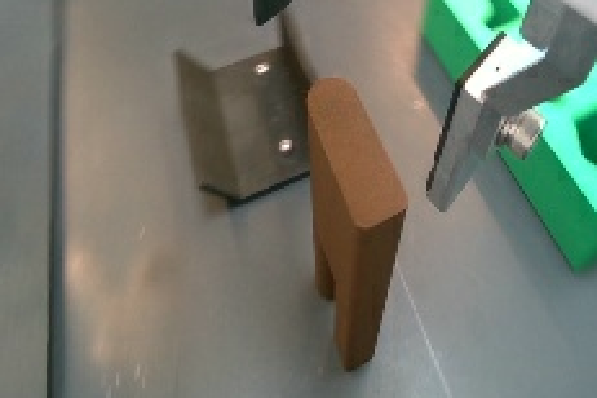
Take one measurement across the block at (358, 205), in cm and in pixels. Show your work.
True size ≈ 15.1 cm
Edge pixels: (353, 90), (367, 361)
Apparent size = sqrt((367 - 353)^2 + (361 - 90)^2) = 271 px
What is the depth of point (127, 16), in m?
0.444
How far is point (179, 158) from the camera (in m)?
0.358
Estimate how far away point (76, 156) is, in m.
0.360
